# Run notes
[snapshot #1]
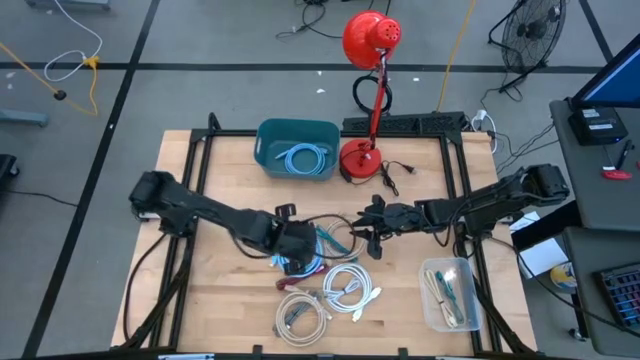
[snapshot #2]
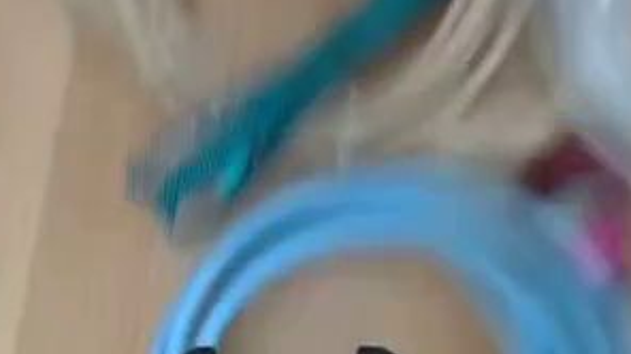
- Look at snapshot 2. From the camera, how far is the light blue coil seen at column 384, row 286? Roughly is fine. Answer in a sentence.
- Looking through the camera, the light blue coil seen at column 384, row 286 is about 23 cm away.
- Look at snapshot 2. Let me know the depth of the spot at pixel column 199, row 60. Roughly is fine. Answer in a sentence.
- The spot at pixel column 199, row 60 is at a depth of 24 cm.
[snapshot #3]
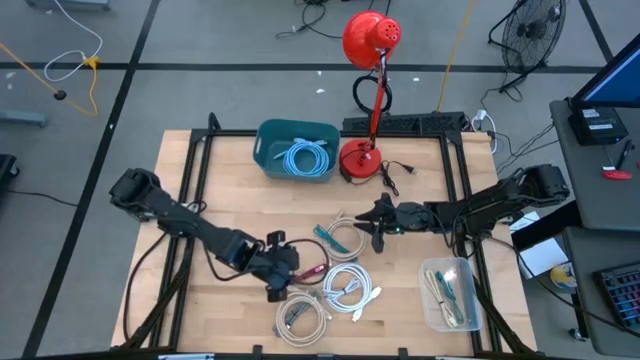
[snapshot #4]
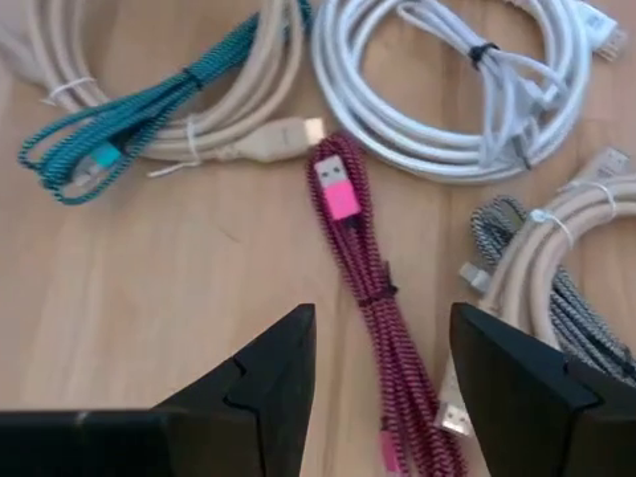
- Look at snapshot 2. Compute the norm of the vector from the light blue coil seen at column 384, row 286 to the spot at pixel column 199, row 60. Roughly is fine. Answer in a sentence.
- The actual distance between the light blue coil seen at column 384, row 286 and the spot at pixel column 199, row 60 is close to 10 cm.
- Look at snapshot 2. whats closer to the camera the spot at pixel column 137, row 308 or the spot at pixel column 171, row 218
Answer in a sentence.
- Measured from the camera, the closer of the spot at pixel column 137, row 308 and the spot at pixel column 171, row 218 is the spot at pixel column 171, row 218.
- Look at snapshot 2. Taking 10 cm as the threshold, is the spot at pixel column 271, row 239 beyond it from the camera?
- yes
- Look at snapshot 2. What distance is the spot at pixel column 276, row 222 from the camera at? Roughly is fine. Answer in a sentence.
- The camera is separated from the spot at pixel column 276, row 222 by 23 cm.
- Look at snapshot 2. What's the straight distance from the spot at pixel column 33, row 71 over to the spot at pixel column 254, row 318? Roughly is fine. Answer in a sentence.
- The vector from the spot at pixel column 33, row 71 to the spot at pixel column 254, row 318 has a length of 13 cm.
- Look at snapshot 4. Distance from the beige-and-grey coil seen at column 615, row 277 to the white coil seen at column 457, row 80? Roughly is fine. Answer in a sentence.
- The segment joining the white coil seen at column 457, row 80 and the beige-and-grey coil seen at column 615, row 277 has a length of 13 cm.
